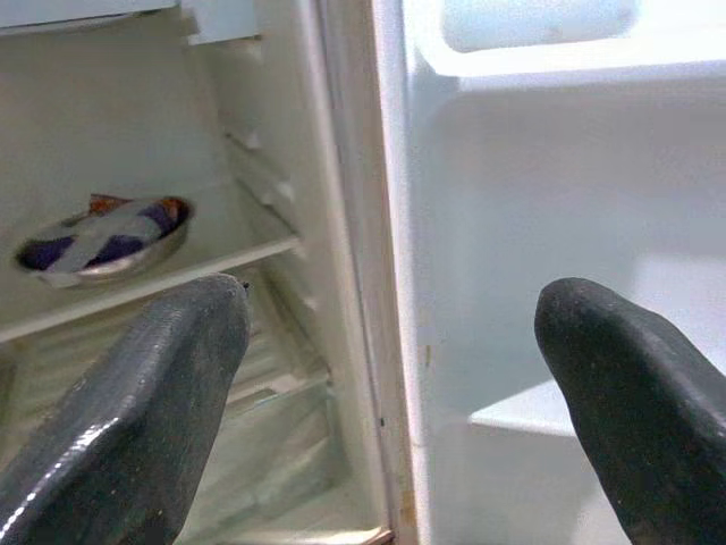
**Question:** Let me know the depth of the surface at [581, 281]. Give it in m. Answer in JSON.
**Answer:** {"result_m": 0.090}

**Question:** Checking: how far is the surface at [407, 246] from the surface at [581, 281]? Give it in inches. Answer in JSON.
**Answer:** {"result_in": 5.5}

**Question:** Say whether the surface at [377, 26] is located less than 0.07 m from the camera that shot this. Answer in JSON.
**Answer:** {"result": false}

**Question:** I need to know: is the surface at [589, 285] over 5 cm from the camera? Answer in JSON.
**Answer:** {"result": true}

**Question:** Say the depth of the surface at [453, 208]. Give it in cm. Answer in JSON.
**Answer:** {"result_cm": 26.8}

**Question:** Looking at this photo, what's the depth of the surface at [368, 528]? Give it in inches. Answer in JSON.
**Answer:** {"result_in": 24.4}

